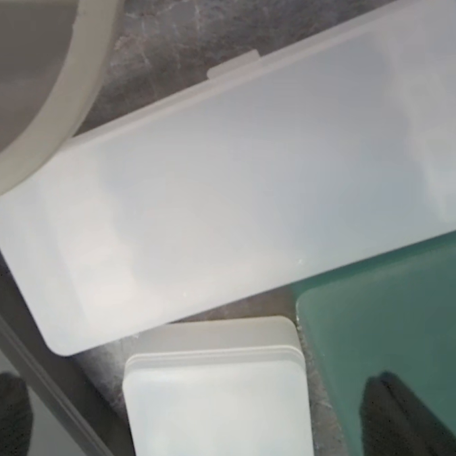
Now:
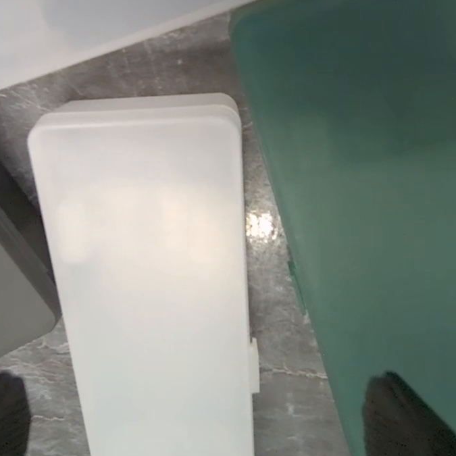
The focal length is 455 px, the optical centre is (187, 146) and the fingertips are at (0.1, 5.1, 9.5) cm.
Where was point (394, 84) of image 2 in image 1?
[435, 334]
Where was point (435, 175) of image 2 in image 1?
out of view
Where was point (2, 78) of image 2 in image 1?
[100, 335]
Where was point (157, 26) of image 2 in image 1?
[233, 294]
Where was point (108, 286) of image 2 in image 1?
out of view
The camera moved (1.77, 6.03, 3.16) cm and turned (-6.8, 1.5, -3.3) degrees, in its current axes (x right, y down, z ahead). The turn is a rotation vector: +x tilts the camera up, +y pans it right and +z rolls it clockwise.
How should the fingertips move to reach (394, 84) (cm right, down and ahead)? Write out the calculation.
Same point in image 1: (435, 334)
Lens distortion: small, but non-square pixels can throw off triangulation
Depth by eye ≈ 12.8 cm
Right of the camera = (x − centre x) × depth / focal length = (394 − 187) × 12.8 / 455 = 5.8 cm
Down from the camera = (y − centre y) × depth / focal length = (84 − 146) × 12.8 / 455 = -1.7 cm
Offset = (right, down, depth) − fingertips = (5.8, -1.7, 12.8) − (0.1, 5.1, 9.5) = (5.7, -6.8, 3.3) cm
Would the fingertips close on that exact spot? no
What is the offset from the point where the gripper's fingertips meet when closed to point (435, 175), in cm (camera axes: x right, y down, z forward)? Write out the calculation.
Same point in image 1: out of view, so can't triangulate
Depth by eye ≈ 13.5 cm
Right of the camera = (x − centre x) × depth / focal length = (435 − 187) × 13.5 / 455 = 7.4 cm
Down from the camera = (y − centre y) × depth / focal length = (175 − 146) × 13.5 / 455 = 0.9 cm
Offset = (right, down, depth) − fingertips = (7.4, 0.9, 13.5) − (0.1, 5.1, 9.5) = (7.3, -4.2, 4.0) cm
Would the fingertips close on that exact spot? no
